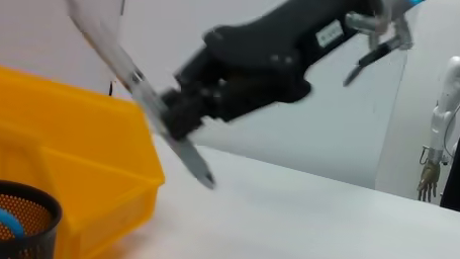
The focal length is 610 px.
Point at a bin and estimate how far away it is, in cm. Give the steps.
Position in the image: (83, 164)
Edges: (26, 73), (122, 252)
Size in pixels = sqrt((122 - 26)^2 + (252 - 73)^2) = 203 px
True size: about 17.8 cm
Depth = focal length * true size / size in pixels = 610 * 17.8 / 203 = 53.5 cm
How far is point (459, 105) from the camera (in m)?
2.26
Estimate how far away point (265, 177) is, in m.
0.79
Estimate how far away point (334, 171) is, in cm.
86.9
